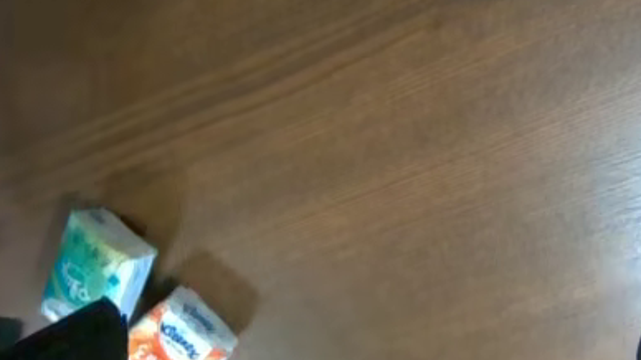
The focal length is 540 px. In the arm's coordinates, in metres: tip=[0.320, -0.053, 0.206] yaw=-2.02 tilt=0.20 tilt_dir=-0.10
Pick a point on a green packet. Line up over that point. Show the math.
Green packet: at (99, 270)
Going straight down, the gripper lands at: (408, 107)
Error right in the picture ≈ -0.172 m
Error up in the picture ≈ -0.091 m
Picture right, in the arm's axes = (cos(yaw), sin(yaw)) = (cos(-2.02), sin(-2.02)) = (-0.434, -0.901)
Picture up, in the arm's axes = (-sin(yaw), cos(yaw)) = (0.901, -0.434)
Move = error right × picture right + error up × picture up = -0.172 × (-0.434, -0.901) + (-0.091) × (0.901, -0.434) = (-0.007, 0.194) m
Goal = tip + move = (0.320, -0.053) + (-0.007, 0.194) = (0.313, 0.141) m
Distance to move = √((-0.007)² + 0.194²) = 0.194 m
Already lined up (within 0.02 m)? 0.194 ≥ 0.02, so no
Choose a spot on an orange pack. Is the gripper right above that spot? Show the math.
Orange pack: at (180, 341)
Going straight down, the gripper lands at: (408, 107)
Error right in the picture ≈ -0.139 m
Error up in the picture ≈ -0.149 m
Picture right, in the arm's axes = (cos(yaw), sin(yaw)) = (cos(-2.02), sin(-2.02)) = (-0.434, -0.901)
Picture up, in the arm's axes = (-sin(yaw), cos(yaw)) = (0.901, -0.434)
Move = error right × picture right + error up × picture up = -0.139 × (-0.434, -0.901) + (-0.149) × (0.901, -0.434) = (-0.074, 0.190) m
Goal = tip + move = (0.320, -0.053) + (-0.074, 0.190) = (0.246, 0.137) m
Distance to move = √((-0.074)² + 0.190²) = 0.204 m
Lined up (within 0.02 m)? 0.204 ≥ 0.02, so no
